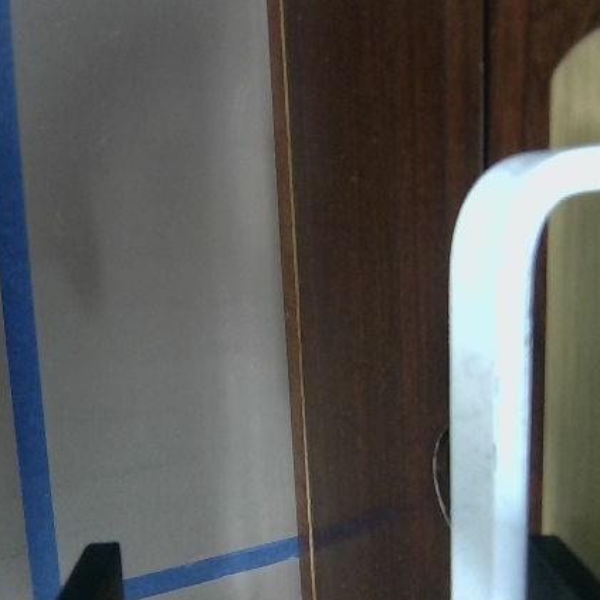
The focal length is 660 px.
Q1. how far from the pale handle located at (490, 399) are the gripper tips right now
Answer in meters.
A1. Estimated at 0.071 meters.

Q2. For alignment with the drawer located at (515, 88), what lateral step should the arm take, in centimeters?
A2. It's 4.1 centimeters to the right.

